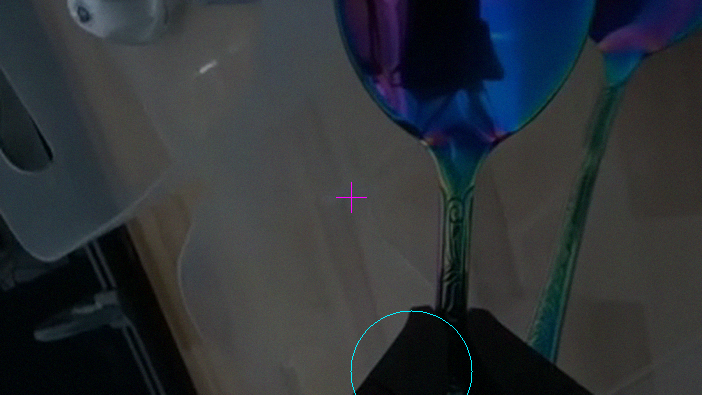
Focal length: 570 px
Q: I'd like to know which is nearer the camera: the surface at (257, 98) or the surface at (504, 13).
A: The surface at (504, 13) is nearer the lens.
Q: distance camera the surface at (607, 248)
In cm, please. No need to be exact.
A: About 17 centimeters from the camera.
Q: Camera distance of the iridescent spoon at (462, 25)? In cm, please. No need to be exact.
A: I'd say 9 centimeters.
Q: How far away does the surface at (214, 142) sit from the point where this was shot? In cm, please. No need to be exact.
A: Roughly 27 centimeters from the viewpoint.
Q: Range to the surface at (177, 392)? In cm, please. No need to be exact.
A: 36 centimeters, roughly.
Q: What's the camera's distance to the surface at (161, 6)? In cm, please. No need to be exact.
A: About 24 centimeters.
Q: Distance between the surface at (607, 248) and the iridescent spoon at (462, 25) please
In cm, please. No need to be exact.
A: Somewhere around 11 centimeters.
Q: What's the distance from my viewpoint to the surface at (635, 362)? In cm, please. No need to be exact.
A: About 18 centimeters from the camera.
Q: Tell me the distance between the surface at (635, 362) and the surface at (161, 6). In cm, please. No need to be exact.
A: That's roughly 22 centimeters.
